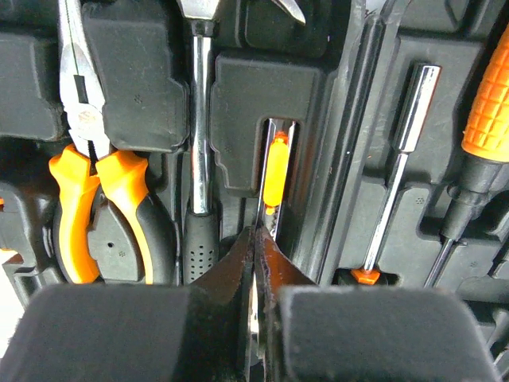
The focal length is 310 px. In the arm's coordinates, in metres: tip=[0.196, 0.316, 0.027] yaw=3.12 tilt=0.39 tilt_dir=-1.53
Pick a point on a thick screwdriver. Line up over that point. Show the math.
Thick screwdriver: at (485, 143)
Spot straight below the gripper: (256, 215)
Offset right in the image ~ 0.092 m
Offset up in the image ~ 0.047 m
Image right, in the arm's axes = (cos(yaw), sin(yaw)) = (cos(3.12), sin(3.12)) = (-1.000, 0.022)
Image up, in the arm's axes = (-sin(yaw), cos(yaw)) = (-0.022, -1.000)
Move = offset right * image right + offset up * image up = 0.092 * (-1.000, 0.022) + 0.047 * (-0.022, -1.000) = (-0.093, -0.045) m
Target = tip + move = (0.196, 0.316) + (-0.093, -0.045) = (0.103, 0.271) m
Length of the move = sqrt((-0.093)**2 + (-0.045)**2) = 0.103 m
Lined up already (within 0.02 m)? 0.103 >= 0.02, so no
